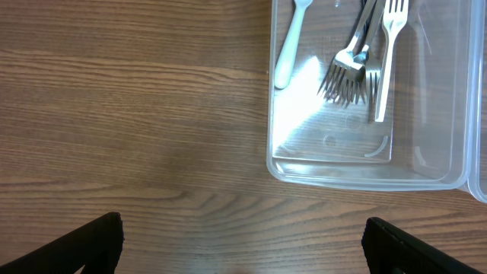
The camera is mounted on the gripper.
### Operator question: is the white plastic fork at (394, 19) on the right of the gripper?
Yes

### Along the gripper's pointing direction, would the white plastic fork at (394, 19) lie beyond a 17 cm advance?
Yes

### To have my jaws aim straight at the white plastic fork at (394, 19), which way in my camera view: up or down?
up

